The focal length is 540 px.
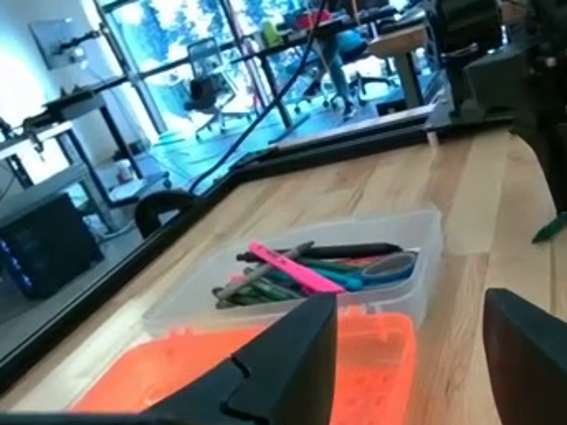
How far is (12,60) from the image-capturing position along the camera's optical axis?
3867mm

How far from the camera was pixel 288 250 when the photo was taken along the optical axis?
0.471m

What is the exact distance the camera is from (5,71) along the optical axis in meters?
3.817

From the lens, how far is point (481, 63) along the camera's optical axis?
1.182 ft

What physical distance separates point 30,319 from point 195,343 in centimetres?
307.4

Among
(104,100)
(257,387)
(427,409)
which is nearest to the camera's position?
(257,387)

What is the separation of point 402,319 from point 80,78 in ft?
13.905

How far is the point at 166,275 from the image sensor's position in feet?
1.970

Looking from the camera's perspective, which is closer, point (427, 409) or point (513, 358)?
point (513, 358)

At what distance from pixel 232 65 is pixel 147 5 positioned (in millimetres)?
831

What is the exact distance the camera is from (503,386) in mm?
88

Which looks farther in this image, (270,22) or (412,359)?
(270,22)

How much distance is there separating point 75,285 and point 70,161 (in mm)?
890

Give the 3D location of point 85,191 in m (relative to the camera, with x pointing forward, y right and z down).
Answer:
(3.799, -1.301, -0.140)

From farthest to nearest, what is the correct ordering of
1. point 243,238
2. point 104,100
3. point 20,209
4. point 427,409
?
point 104,100 > point 20,209 > point 243,238 > point 427,409

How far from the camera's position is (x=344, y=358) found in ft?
1.076

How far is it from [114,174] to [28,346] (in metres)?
3.840

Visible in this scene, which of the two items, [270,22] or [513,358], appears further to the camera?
[270,22]

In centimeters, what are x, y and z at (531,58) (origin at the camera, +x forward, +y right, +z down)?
(33.8, 16.5, -10.3)

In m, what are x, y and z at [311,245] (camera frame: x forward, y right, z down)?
(0.460, 0.025, 0.028)

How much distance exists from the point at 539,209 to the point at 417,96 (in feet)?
5.273

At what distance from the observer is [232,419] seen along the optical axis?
0.059 metres

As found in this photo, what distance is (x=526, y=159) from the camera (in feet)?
1.686
